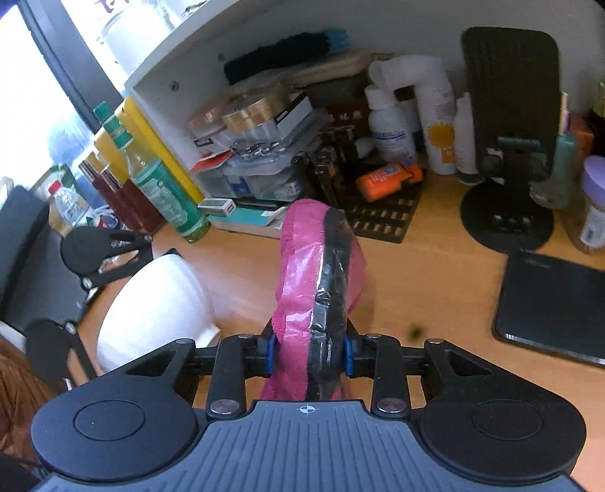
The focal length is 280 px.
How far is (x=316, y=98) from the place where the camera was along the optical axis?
258 mm

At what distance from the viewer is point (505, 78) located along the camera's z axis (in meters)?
0.111

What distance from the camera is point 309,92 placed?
0.835ft

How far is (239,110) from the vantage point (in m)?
0.232

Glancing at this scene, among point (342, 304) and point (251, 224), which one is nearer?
point (342, 304)

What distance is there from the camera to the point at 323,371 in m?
0.096

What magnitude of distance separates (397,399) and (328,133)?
0.838 feet

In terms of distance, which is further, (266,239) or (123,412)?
(266,239)

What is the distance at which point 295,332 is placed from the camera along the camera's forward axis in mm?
103

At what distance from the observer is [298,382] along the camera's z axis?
9.8 centimetres

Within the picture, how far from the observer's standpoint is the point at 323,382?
3.77 inches

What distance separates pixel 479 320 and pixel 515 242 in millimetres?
73

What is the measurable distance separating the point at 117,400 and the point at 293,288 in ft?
0.250

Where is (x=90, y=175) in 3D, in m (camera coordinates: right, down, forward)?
(-0.373, -0.146, 0.363)

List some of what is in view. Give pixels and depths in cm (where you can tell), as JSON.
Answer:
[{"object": "black stand", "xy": [507, 151]}, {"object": "bowl", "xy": [159, 307]}, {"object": "green bottle", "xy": [163, 189], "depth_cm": 30.9}, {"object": "pink cloth", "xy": [303, 273], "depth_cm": 11.4}, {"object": "orange tube", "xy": [390, 178], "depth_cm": 25.0}]

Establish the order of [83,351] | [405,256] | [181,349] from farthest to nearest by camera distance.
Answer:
1. [405,256]
2. [83,351]
3. [181,349]

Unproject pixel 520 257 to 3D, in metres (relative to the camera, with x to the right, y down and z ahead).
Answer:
(0.162, -0.002, 0.171)

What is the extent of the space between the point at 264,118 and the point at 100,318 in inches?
16.16
